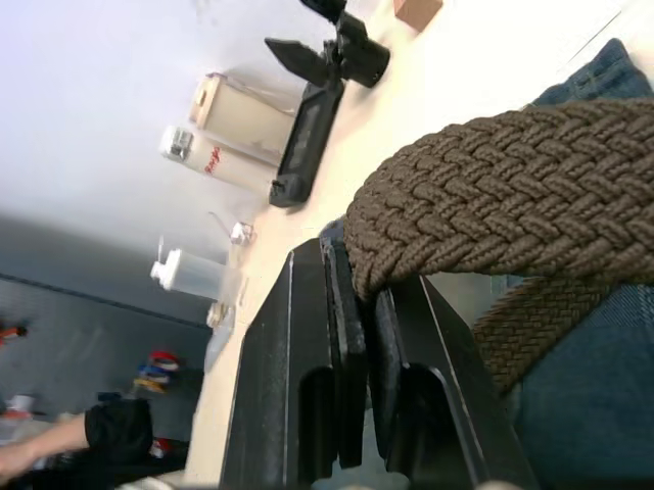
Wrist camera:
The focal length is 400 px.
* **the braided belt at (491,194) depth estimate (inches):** 2.5
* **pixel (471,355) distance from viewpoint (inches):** 2.4
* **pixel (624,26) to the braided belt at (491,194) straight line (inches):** 8.5
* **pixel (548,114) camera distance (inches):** 2.6
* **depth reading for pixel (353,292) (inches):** 2.7
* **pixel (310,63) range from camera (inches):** 18.5
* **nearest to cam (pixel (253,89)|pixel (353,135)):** pixel (353,135)
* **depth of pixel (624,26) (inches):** 8.0
